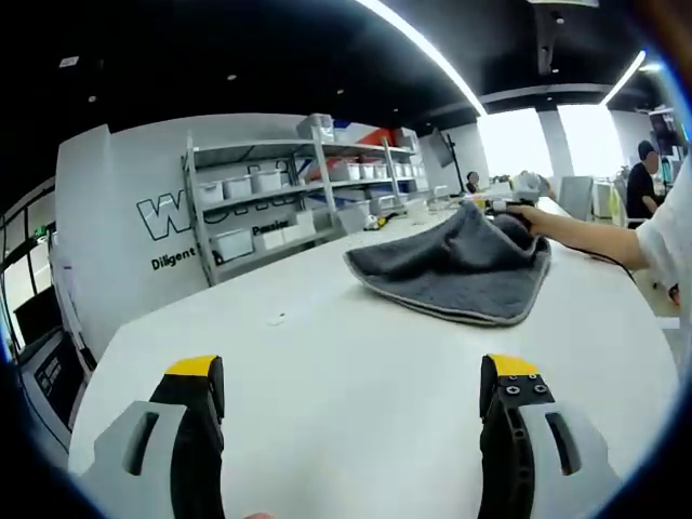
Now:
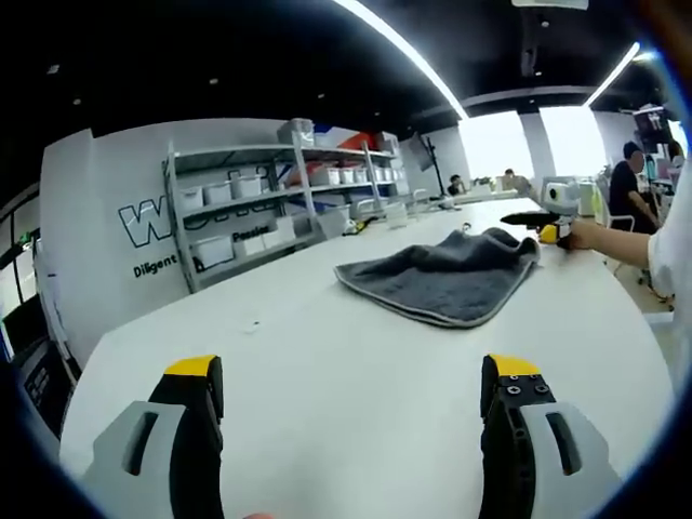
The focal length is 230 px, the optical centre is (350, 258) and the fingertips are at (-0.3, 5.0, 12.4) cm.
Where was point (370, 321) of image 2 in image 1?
[388, 319]
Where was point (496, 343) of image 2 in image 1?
[521, 342]
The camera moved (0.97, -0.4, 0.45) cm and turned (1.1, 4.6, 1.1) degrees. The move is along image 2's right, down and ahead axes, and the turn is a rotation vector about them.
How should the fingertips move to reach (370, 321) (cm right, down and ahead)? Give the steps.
Match in image 1: (388, 319)
Lens distortion: small
With the camera's turn undone = (388, 319) rotated by (-1.1, -4.6, -1.1) degrees = (371, 323)
Parallax in y = 323 - 321 = 2 px, too small to triangulate
Depth by eye ≈ 31.5 cm
Right of the camera ≈ 2.8 cm
Down from the camera ≈ 8.9 cm
Offset = (right, down, depth) - fingertips = (2.8, 8.9, 31.5) - (-0.3, 5.0, 12.4) = (3.1, 3.9, 19.1) cm
Is that point where the fingertips would close? no
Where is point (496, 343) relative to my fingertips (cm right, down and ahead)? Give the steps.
Match in image 1: (521, 342)
Lens distortion: too large to triangulate
Depth by eye ≈ 19.0 cm
Right of the camera ≈ 15.1 cm
Down from the camera ≈ 8.8 cm
Offset = (right, down, depth) - fingertips = (15.1, 8.8, 19.0) - (-0.3, 5.0, 12.4) = (15.4, 3.8, 6.6) cm
Is that point where the fingertips would close? no
